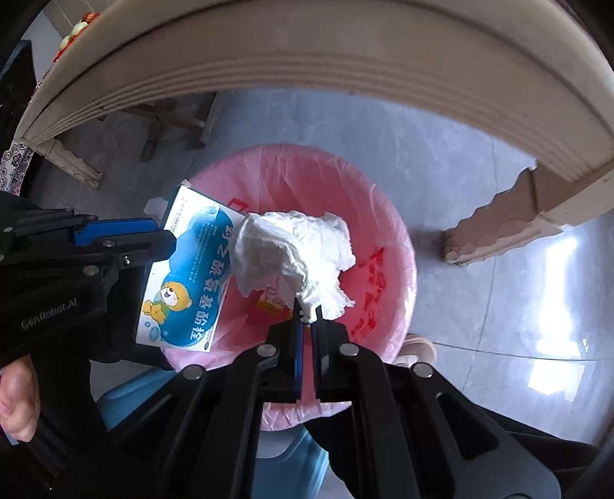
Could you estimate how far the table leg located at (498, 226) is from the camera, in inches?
9.5 inches
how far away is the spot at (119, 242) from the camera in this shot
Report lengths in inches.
3.5 inches
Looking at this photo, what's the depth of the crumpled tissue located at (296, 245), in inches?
4.1 inches
